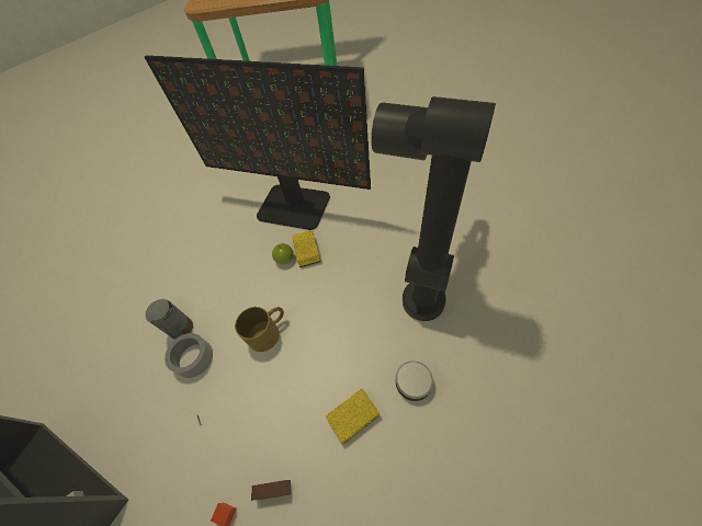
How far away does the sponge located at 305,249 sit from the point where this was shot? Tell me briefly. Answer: 39.9 inches, roughly.
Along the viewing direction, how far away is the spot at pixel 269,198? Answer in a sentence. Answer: Its depth is about 46.6 inches.
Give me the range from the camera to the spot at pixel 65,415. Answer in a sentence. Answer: It's about 33.3 inches away.
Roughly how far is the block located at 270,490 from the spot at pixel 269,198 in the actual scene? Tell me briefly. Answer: Approximately 33.4 inches.
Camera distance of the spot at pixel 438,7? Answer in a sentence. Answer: Its depth is about 75.2 inches.
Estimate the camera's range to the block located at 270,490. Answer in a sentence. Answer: Its depth is about 27.2 inches.
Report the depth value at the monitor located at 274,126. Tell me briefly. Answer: Maybe 35.2 inches.
